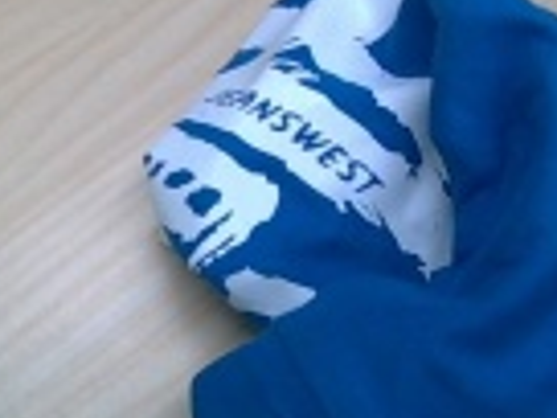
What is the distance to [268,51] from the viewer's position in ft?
0.842

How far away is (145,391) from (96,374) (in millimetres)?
13

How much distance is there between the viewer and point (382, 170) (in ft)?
0.758

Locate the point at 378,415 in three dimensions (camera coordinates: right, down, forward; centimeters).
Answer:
(1.8, 3.9, 17.2)

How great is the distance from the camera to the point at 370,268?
227 mm

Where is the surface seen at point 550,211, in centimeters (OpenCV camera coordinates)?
(5.4, 0.0, 18.1)

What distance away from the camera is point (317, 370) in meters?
0.180

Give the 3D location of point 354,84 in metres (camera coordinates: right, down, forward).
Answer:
(0.020, -0.034, 0.238)

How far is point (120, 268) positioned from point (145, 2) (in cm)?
11.0

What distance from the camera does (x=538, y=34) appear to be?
204 millimetres

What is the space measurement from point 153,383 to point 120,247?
0.137 ft

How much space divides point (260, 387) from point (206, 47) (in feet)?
0.467

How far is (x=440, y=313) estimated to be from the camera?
0.179 metres

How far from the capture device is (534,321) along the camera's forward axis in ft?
0.576

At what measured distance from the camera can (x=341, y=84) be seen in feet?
0.777

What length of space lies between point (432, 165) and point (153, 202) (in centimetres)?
7.4

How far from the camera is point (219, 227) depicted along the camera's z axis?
22.0cm
